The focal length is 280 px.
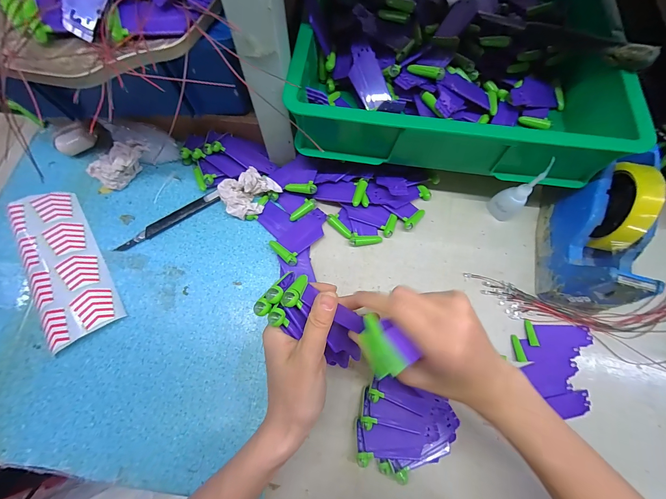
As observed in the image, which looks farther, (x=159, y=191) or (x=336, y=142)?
(x=159, y=191)

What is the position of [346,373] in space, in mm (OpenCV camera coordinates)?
(16, 148, 334)

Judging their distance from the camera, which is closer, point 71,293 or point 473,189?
point 71,293

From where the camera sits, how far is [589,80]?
33.3 centimetres

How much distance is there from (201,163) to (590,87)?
501 mm

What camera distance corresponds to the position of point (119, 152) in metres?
0.37

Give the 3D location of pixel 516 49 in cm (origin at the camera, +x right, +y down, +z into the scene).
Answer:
(24.5, -26.7, 37.4)

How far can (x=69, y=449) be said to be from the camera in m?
0.30

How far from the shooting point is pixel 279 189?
0.38m

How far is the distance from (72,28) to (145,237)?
22.2 cm

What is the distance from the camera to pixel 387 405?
0.31 meters

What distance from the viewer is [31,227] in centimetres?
35.9

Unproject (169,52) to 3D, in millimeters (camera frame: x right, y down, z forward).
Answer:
(-148, -177, 251)

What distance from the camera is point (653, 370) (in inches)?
13.11

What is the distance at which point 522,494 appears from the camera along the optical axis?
0.964ft

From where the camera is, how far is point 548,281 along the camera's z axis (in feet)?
1.14

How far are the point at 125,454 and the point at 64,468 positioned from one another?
62mm

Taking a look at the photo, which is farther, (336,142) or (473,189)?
(473,189)

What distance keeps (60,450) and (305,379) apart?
1.018 feet

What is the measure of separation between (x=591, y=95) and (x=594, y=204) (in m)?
0.13

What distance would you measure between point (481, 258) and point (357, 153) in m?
0.22
